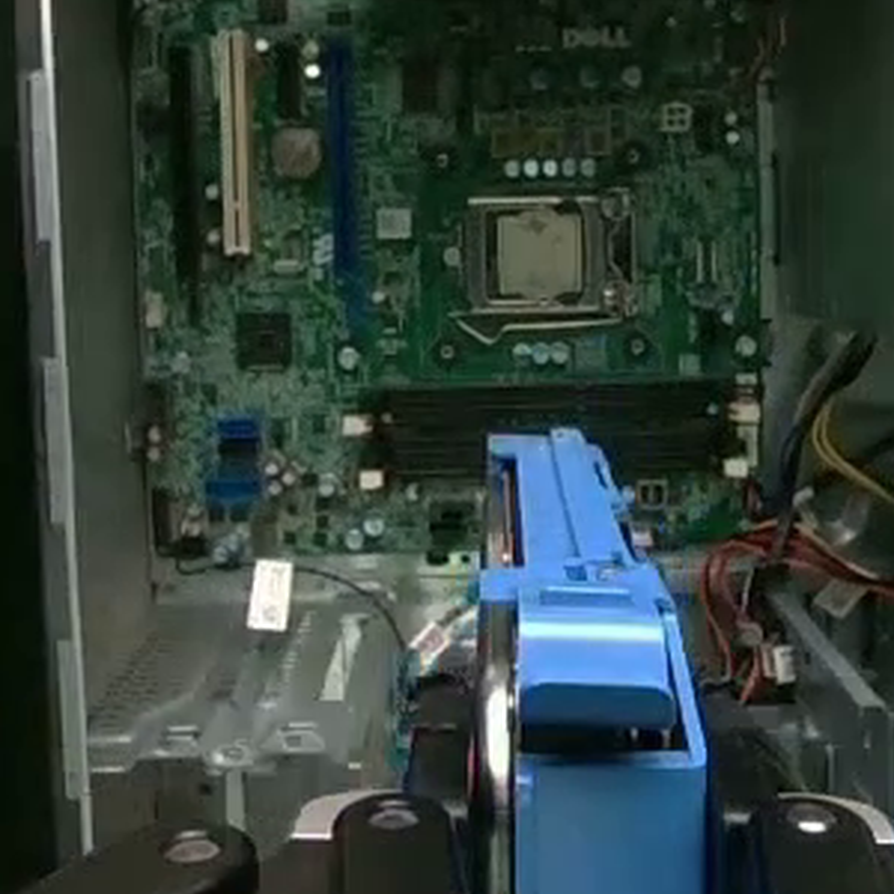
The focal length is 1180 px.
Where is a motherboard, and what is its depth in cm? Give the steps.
Pixel: (448, 204)
Edges: (140, 251), (762, 239)
Apparent size = √((762 - 140)² + (251 - 239)²) = 622 px
Physical size ≈ 24.5 cm
Distance = focal length · physical size / apparent size = 1180 · 24.5 / 622 = 46.5 cm
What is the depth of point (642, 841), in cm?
12.8
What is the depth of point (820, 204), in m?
0.416
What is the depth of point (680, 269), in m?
0.468
